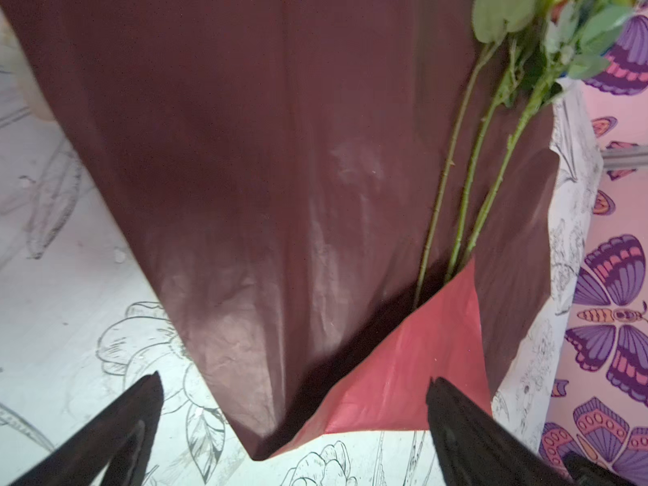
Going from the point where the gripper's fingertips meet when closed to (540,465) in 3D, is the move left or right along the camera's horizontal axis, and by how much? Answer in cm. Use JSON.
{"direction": "right", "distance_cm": 5.6}

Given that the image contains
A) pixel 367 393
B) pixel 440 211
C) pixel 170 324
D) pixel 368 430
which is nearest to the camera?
pixel 170 324

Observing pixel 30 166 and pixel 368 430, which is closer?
pixel 30 166

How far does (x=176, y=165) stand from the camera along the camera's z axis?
13.3 centimetres

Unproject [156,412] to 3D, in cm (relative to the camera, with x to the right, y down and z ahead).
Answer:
(-6.0, 5.6, 9.2)

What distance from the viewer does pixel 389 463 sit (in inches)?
11.44

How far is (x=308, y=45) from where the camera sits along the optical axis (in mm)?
175

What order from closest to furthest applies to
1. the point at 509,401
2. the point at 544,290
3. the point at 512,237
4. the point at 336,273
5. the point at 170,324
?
the point at 170,324 → the point at 336,273 → the point at 512,237 → the point at 509,401 → the point at 544,290

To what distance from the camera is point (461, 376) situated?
35.1 centimetres

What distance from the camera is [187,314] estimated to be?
146mm

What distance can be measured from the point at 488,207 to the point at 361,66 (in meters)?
0.225

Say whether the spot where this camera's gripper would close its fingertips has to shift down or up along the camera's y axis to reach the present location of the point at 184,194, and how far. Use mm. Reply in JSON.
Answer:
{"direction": "up", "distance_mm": 73}

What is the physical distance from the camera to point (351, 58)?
0.198 metres

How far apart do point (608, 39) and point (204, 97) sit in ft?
1.533

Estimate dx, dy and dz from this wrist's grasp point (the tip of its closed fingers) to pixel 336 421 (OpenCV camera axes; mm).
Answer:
(21, 83, 128)

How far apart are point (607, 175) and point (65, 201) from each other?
40.69 inches

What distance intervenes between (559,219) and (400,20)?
50.9 centimetres

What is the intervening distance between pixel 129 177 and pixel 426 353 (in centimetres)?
28.6

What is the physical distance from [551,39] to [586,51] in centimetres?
6.6

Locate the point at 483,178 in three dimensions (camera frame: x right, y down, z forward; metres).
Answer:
(0.185, -0.071, 0.345)

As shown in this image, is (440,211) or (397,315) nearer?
(397,315)

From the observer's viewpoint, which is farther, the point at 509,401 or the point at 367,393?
the point at 509,401

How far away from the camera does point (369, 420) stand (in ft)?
0.814

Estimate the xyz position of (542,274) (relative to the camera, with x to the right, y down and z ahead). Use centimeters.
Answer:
(36.8, 5.0, 51.6)

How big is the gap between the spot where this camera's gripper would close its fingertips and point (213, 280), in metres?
0.084

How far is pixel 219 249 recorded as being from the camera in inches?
6.03

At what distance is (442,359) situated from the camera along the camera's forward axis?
319 millimetres
